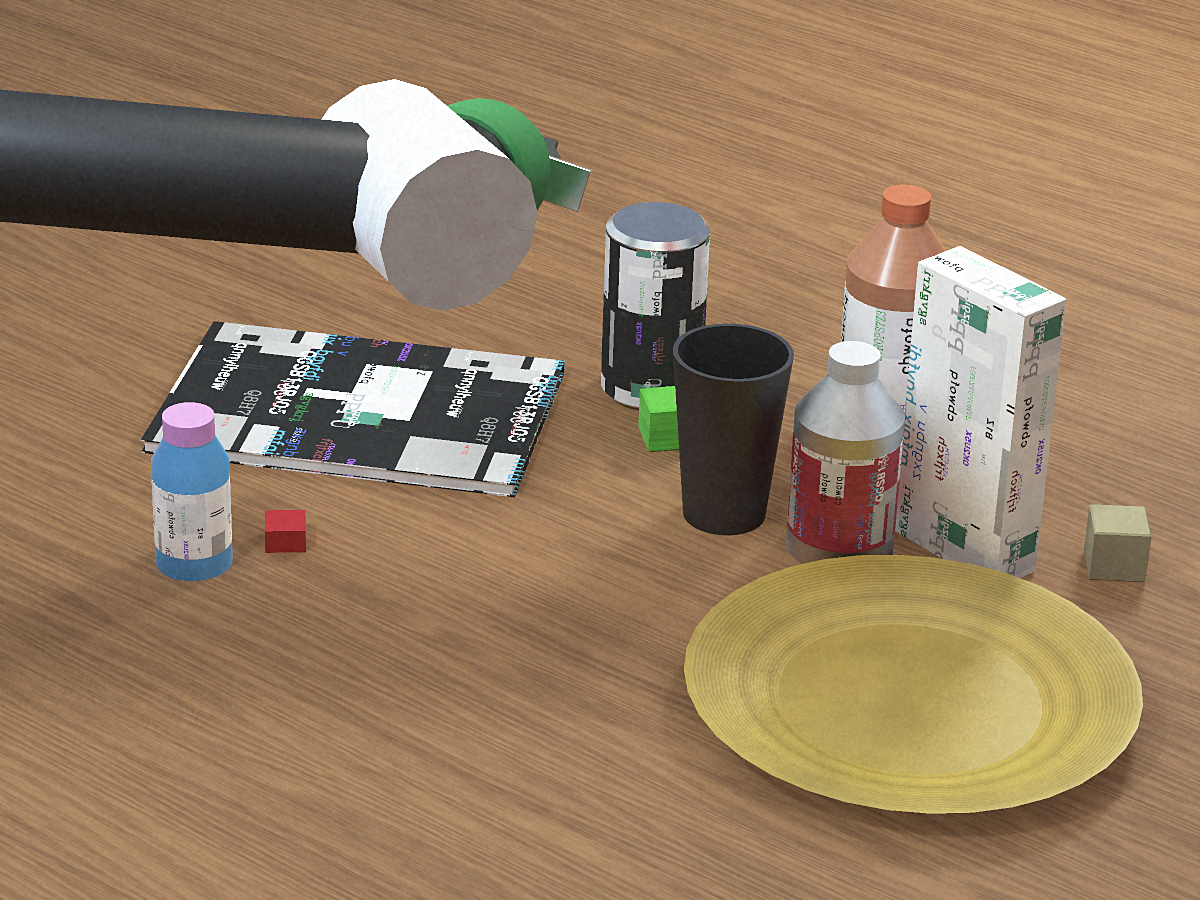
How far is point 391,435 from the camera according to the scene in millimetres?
2014

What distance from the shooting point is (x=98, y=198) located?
146.6 centimetres

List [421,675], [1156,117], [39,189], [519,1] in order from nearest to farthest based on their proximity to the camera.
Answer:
[39,189]
[421,675]
[1156,117]
[519,1]

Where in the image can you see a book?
(368, 407)

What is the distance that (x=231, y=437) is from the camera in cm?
200.6

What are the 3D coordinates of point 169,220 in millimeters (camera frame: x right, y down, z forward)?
(-198, -106, 1476)

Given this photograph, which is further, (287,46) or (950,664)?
(287,46)

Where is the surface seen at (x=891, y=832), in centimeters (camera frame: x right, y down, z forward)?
(15.3, 20.1, 168.8)

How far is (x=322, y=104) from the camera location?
8.103ft

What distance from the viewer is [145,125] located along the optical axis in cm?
146.9

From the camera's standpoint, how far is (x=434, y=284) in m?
1.48

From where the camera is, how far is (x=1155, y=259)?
2.28 metres

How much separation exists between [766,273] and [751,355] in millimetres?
313

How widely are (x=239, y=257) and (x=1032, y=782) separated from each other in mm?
784

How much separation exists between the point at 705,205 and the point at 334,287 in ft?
0.97

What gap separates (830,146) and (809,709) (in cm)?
75.5

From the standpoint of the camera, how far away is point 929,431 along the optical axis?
6.221 ft

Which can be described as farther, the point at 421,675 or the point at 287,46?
the point at 287,46
